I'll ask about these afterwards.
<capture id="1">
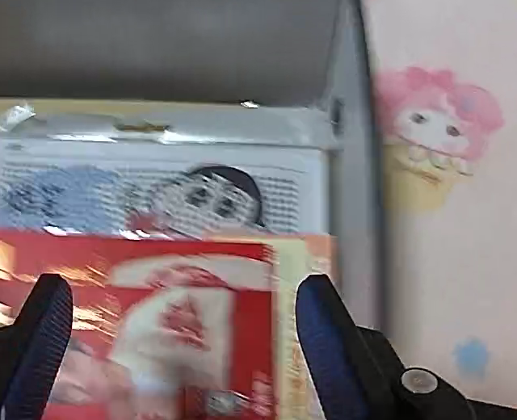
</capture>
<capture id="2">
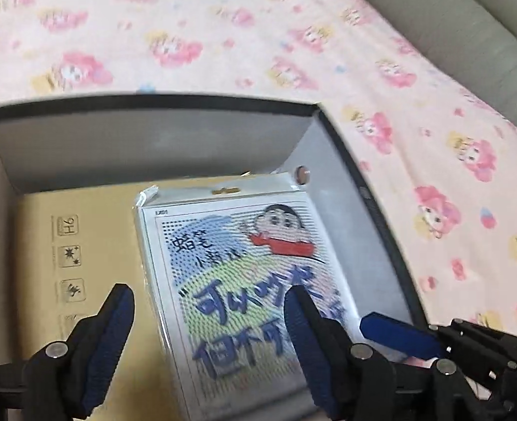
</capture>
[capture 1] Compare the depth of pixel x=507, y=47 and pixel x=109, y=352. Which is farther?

Pixel x=507, y=47.

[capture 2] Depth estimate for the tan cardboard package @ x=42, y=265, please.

19.2 centimetres.

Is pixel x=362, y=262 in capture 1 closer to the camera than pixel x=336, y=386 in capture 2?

No.

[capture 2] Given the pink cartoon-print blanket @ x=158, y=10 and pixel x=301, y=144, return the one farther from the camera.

The pink cartoon-print blanket @ x=158, y=10.

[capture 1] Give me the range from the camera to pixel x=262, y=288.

19.4 centimetres.

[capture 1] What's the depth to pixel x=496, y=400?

19.9 centimetres.

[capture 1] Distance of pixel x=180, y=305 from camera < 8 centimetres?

No.

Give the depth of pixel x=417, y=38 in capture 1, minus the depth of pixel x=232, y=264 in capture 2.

4.7 centimetres.

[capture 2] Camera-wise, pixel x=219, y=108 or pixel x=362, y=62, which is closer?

Pixel x=219, y=108.

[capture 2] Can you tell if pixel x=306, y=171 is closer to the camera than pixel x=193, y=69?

Yes.

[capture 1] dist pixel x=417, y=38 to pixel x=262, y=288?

19.1 centimetres.

